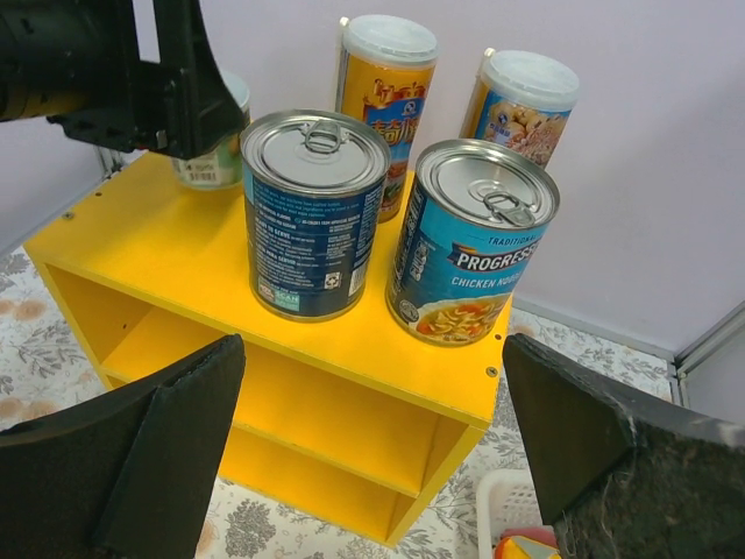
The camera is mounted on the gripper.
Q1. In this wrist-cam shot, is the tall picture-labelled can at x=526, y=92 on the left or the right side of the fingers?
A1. The side of the gripper that the tall picture-labelled can at x=526, y=92 is on is the right.

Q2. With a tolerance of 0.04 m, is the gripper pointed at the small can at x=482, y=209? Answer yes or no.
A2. No

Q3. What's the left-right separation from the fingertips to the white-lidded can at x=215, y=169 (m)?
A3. The lateral move that lines the hand up with the white-lidded can at x=215, y=169 is 0.125 m to the left.

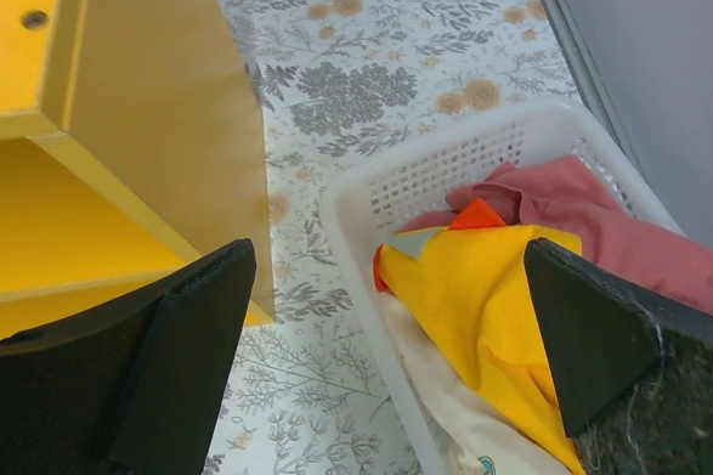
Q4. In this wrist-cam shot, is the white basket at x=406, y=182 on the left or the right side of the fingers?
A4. The side of the gripper that the white basket is on is the right.

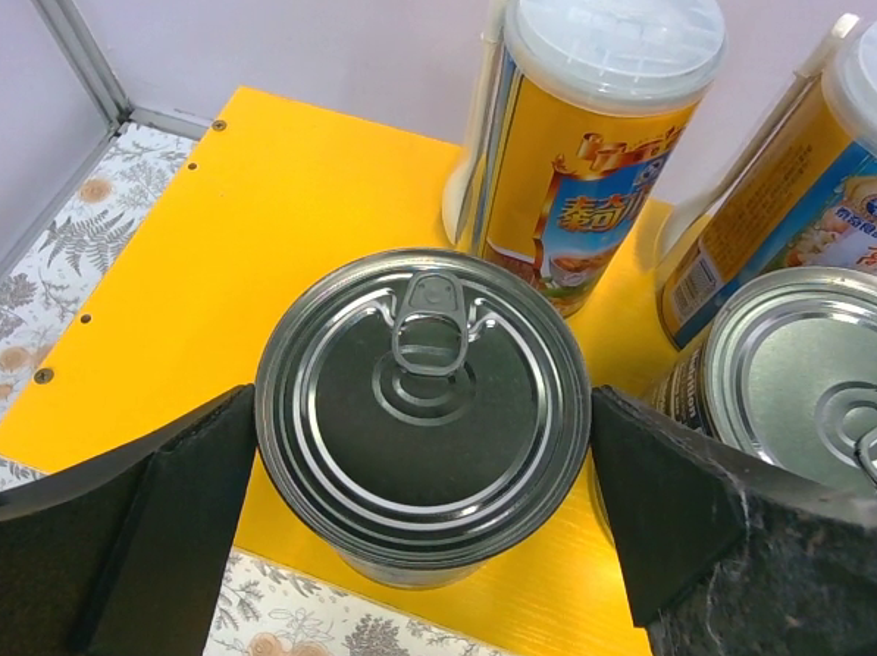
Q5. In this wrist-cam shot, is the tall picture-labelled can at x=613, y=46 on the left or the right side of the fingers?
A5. The side of the gripper that the tall picture-labelled can at x=613, y=46 is on is the right.

